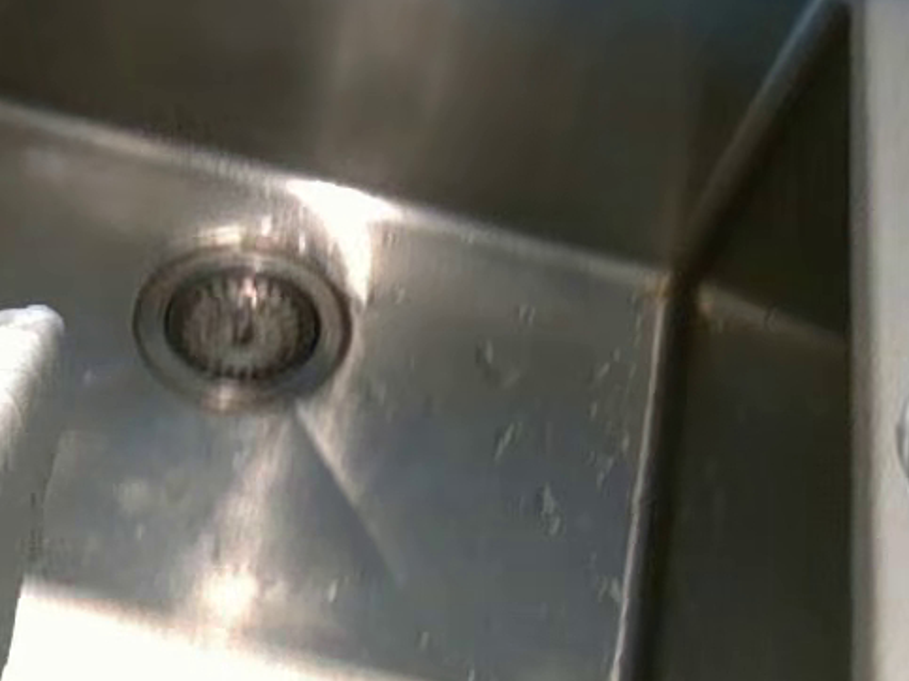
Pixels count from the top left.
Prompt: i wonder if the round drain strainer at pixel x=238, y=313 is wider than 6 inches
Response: No

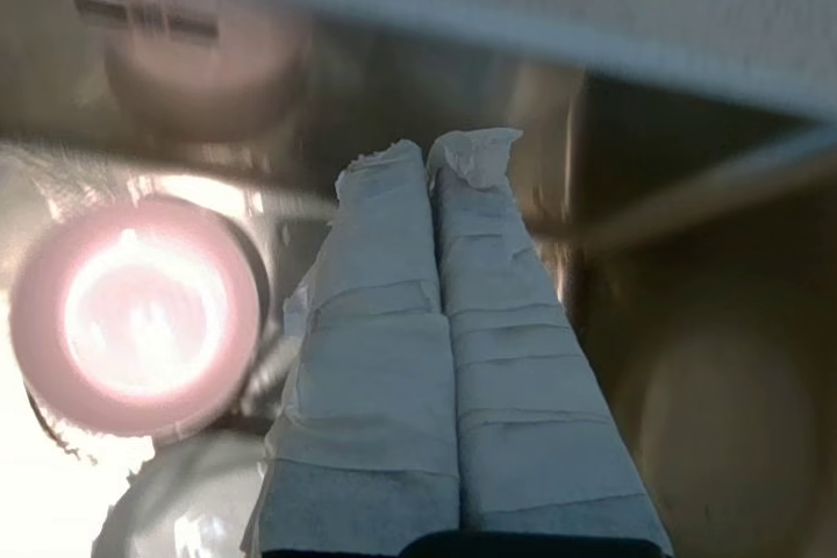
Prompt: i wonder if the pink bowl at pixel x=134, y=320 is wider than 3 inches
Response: Yes

